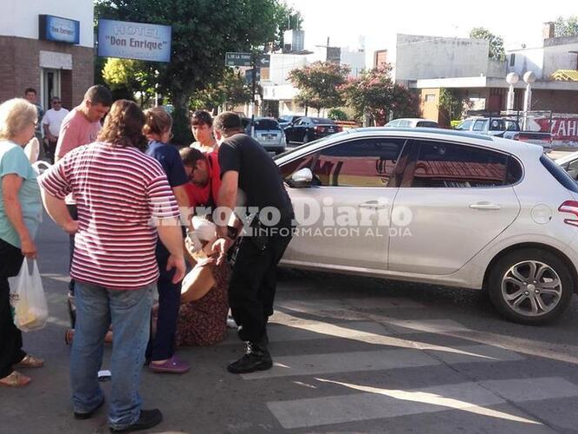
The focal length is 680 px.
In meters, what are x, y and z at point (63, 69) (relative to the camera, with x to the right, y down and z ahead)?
(-6.63, -4.32, 19.85)

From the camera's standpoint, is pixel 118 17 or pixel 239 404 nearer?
pixel 239 404

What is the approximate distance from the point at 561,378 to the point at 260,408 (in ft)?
7.60

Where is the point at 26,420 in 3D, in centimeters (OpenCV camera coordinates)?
(-155, 120, 397)

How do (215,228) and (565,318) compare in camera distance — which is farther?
(565,318)

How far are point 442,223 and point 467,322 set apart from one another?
947 millimetres

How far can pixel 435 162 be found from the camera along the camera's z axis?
6.36 meters

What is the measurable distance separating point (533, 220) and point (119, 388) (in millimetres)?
3952

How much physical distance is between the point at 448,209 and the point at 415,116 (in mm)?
38387

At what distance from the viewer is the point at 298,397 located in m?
4.46

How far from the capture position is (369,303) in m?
6.78

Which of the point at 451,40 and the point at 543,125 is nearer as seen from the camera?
the point at 543,125

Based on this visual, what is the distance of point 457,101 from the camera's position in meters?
41.9

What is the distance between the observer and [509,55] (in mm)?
49126

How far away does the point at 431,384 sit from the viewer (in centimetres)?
477

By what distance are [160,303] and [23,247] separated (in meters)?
1.01

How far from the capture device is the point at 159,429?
12.9 feet

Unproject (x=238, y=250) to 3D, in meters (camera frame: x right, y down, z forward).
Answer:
(-0.36, 0.24, 4.90)

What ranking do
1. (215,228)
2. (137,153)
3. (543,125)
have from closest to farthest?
(137,153) < (215,228) < (543,125)

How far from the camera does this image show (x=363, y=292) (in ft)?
23.5

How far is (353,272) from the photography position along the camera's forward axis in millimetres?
6521

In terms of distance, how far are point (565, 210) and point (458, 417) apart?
2.60 meters

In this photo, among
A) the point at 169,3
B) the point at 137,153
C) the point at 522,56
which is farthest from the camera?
the point at 522,56
